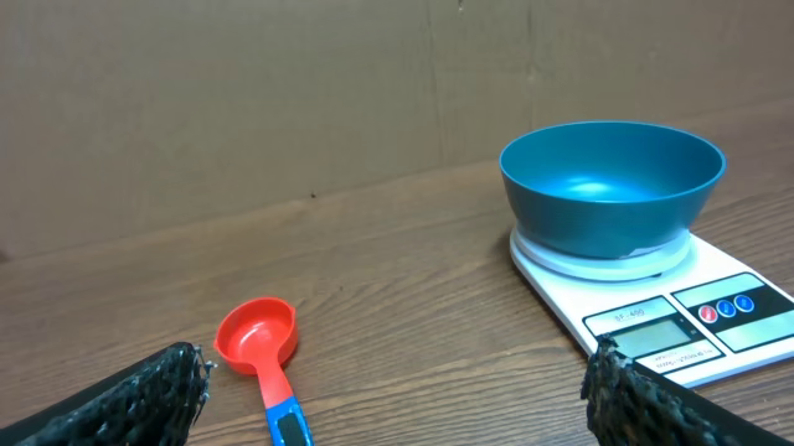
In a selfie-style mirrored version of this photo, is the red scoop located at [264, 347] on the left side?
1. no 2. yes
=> 1. no
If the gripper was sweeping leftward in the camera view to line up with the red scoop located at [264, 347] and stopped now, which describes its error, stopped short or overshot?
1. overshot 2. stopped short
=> 2. stopped short
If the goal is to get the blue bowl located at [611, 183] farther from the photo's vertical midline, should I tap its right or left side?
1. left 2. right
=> 1. left
